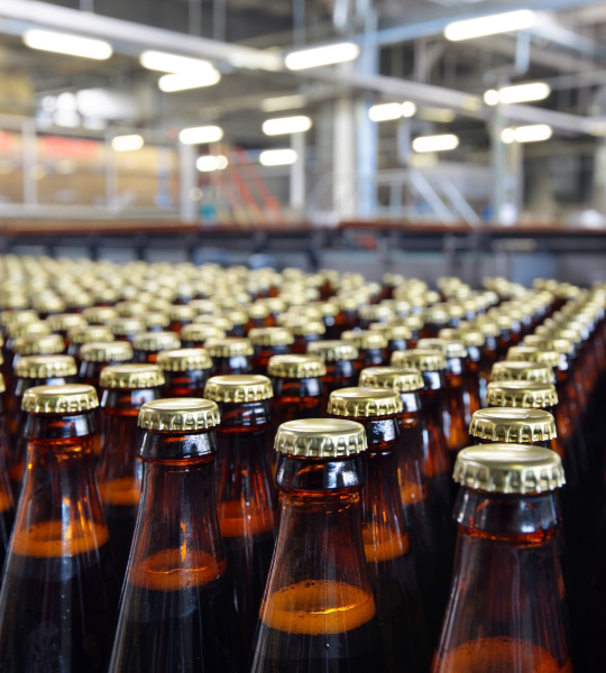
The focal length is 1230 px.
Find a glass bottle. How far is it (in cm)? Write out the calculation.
Location: (386, 527)
Edges: (366, 388), (411, 671)
Apparent size = √((411 - 366)² + (671 - 388)²) = 287 px
True size ≈ 10.4 cm
Distance from the camera = focal length × true size / apparent size = 1230 × 10.4 / 287 = 44.6 cm
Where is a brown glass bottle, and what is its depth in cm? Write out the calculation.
Location: (245, 489)
Edges: (240, 375), (249, 648)
Apparent size = √((249 - 240)² + (648 - 375)²) = 273 px
True size ≈ 10.7 cm
Distance from the camera = focal length × true size / apparent size = 1230 × 10.7 / 273 = 48.2 cm
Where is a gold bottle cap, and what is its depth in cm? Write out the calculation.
Location: (510, 469)
Edges: (455, 467), (562, 471)
Apparent size = √((562 - 455)² + (471 - 467)²) = 107 px
True size ≈ 3.1 cm
Distance from the camera = focal length × true size / apparent size = 1230 × 3.1 / 107 = 35.6 cm
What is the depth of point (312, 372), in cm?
52.1
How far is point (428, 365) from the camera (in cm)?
53.9
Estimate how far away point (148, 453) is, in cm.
42.3
